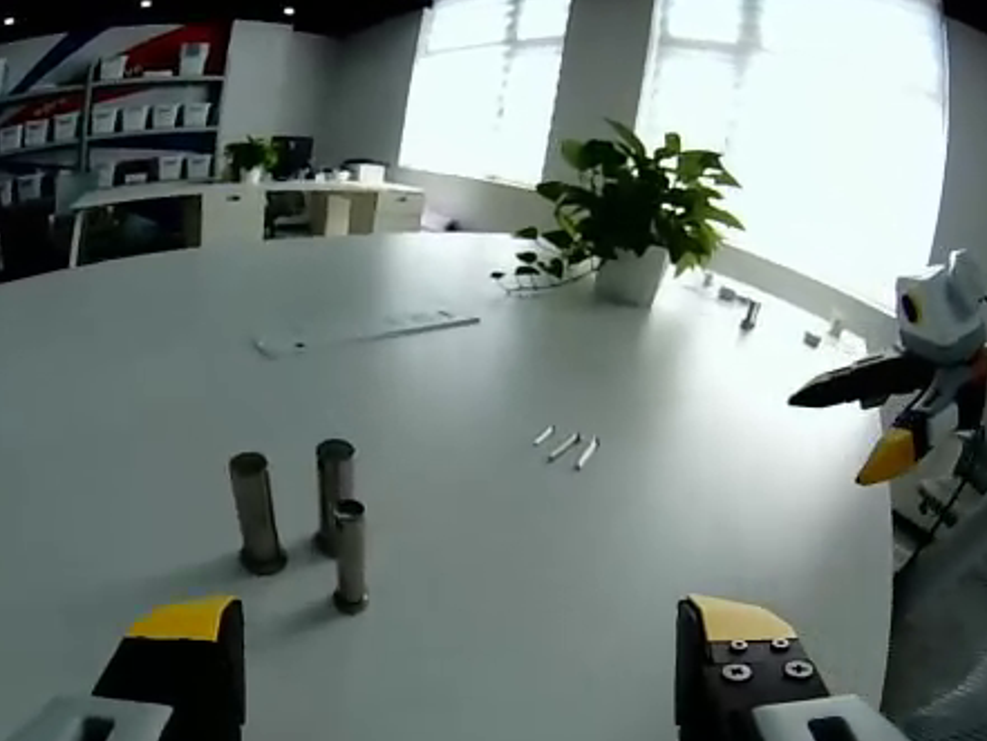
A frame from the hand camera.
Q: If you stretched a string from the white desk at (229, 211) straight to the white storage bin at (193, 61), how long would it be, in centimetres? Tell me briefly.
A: It comes to 292.3 centimeters.
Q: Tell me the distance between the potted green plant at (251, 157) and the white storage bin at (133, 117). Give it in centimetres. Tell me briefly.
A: Best guess: 231.1 centimeters.
